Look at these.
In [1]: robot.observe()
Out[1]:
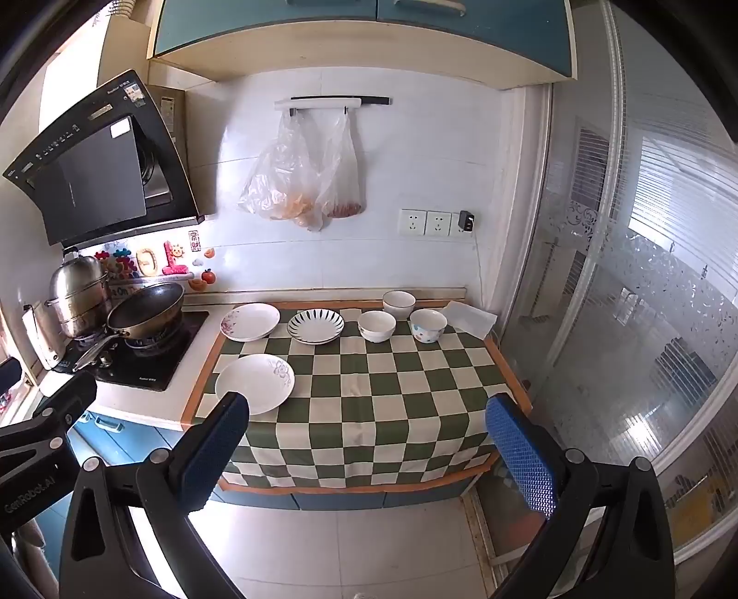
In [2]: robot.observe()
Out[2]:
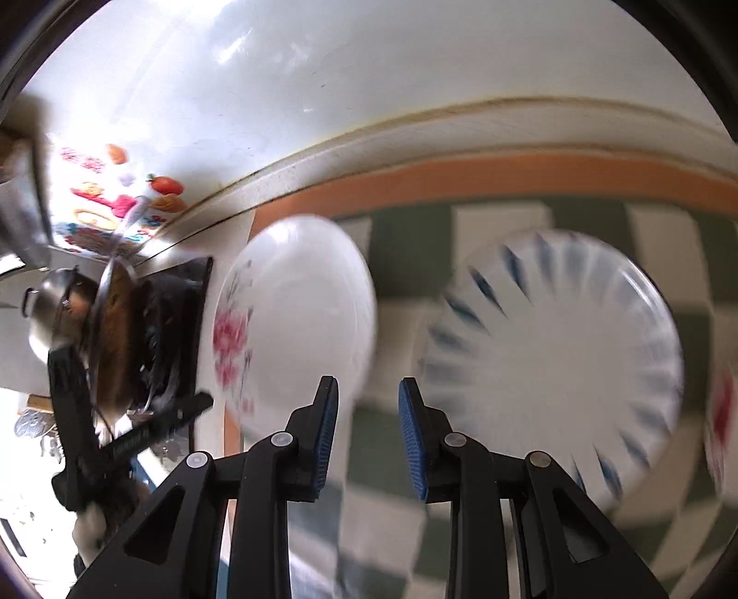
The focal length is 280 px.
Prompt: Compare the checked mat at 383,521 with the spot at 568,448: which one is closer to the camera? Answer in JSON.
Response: {"value": "spot at 568,448"}

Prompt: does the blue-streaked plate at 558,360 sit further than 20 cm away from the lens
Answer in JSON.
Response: {"value": false}

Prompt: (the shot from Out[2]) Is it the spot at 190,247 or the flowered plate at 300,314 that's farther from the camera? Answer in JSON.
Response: {"value": "spot at 190,247"}

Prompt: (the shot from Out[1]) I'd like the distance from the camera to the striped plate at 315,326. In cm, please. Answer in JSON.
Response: {"value_cm": 90}

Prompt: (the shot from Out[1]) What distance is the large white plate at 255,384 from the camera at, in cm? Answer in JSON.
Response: {"value_cm": 68}

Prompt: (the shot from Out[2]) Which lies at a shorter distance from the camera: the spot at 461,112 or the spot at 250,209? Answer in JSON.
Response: {"value": "spot at 461,112"}

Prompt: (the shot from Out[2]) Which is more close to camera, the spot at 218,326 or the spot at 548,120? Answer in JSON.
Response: {"value": "spot at 548,120"}

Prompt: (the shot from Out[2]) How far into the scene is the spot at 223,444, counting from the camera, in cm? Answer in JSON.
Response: {"value_cm": 29}

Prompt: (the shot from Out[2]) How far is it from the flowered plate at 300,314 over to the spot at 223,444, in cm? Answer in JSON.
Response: {"value_cm": 20}

